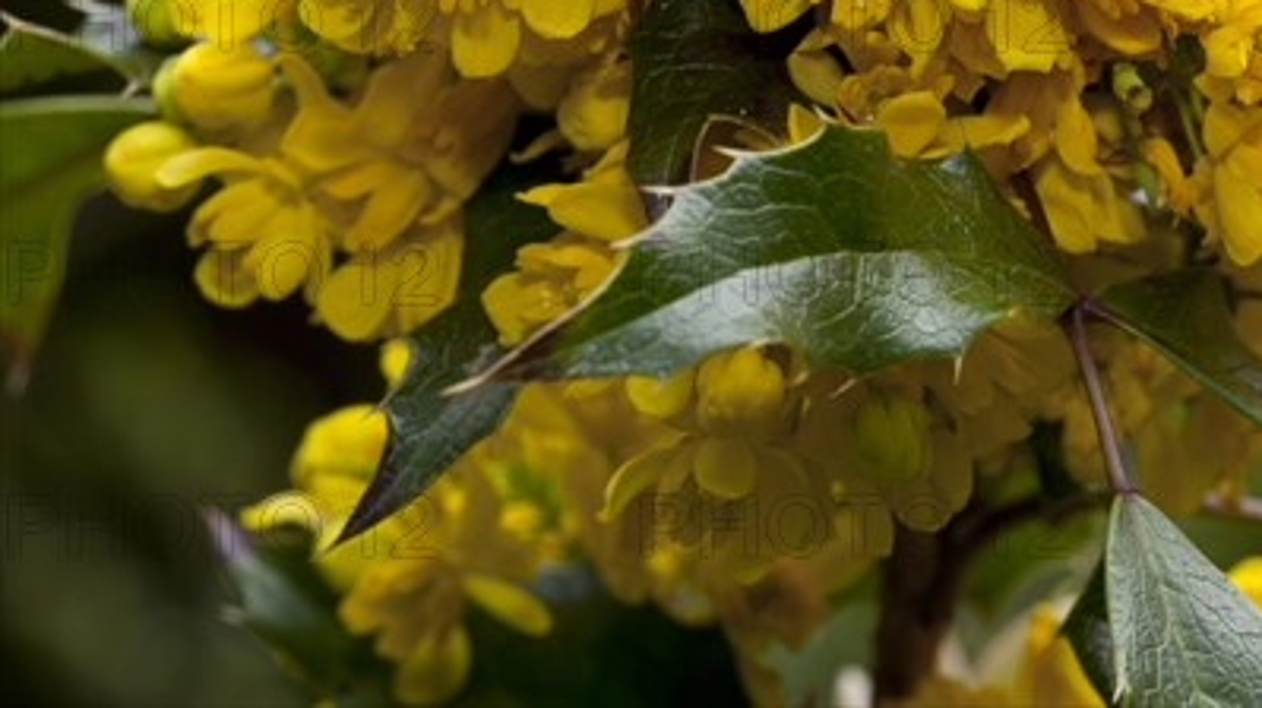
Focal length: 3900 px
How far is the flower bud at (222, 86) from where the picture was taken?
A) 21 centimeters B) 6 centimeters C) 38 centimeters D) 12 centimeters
A

